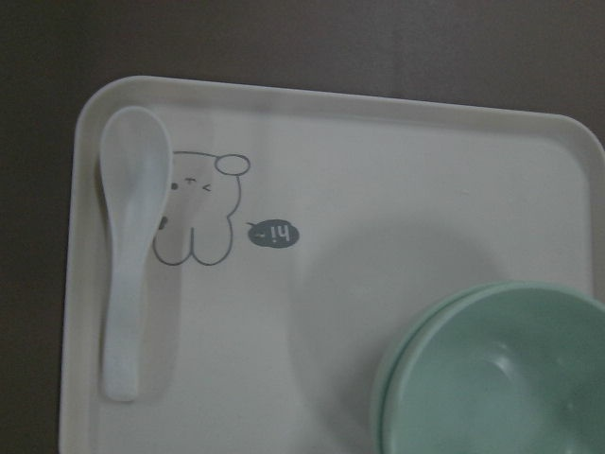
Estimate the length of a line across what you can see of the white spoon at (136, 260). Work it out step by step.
True span ≈ 14.5 cm
Opposite edges: (136, 107), (136, 395)
Span in pixels = 395 - 107 = 288 px
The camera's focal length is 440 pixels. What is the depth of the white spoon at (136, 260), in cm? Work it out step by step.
Distance from the camera = focal length × true span / span in pixels = 440 × 14.5 / 288 = 22.2 cm
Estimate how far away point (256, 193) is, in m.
0.248
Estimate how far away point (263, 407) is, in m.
0.238
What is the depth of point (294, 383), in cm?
24.1
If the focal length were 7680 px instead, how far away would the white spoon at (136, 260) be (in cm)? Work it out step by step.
Distance from the camera = focal length × true span / span in pixels = 7680 × 14.5 / 288 = 386.7 cm
